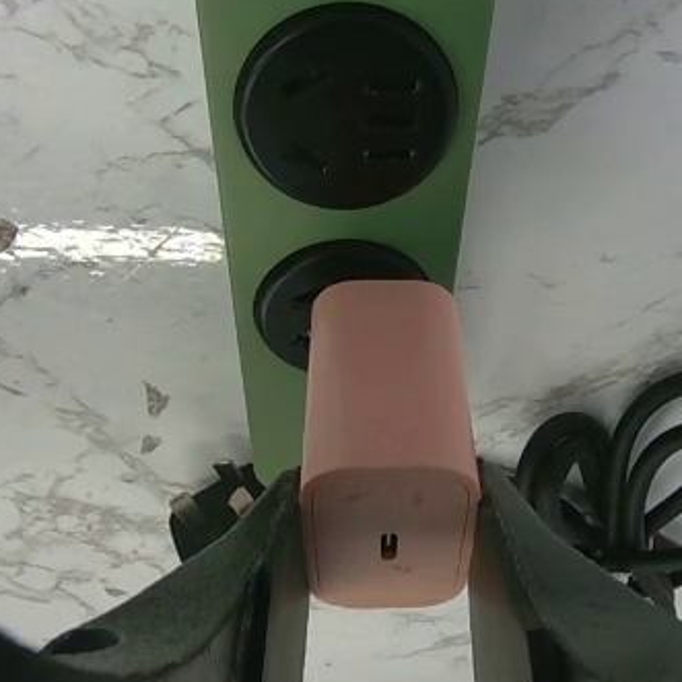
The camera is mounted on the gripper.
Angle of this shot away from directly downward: 45 degrees
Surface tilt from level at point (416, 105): 5 degrees
